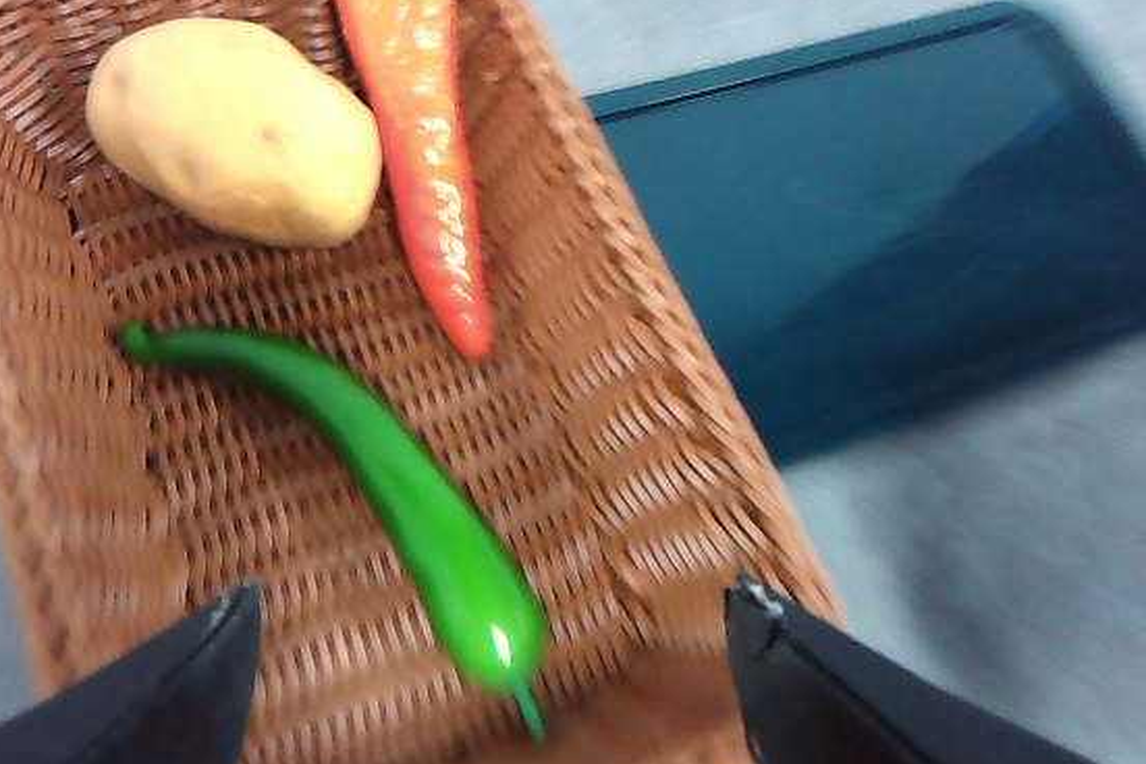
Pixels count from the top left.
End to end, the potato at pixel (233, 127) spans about 93 mm.
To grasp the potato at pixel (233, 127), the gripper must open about 61 mm.
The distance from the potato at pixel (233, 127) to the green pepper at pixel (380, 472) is 114 mm.
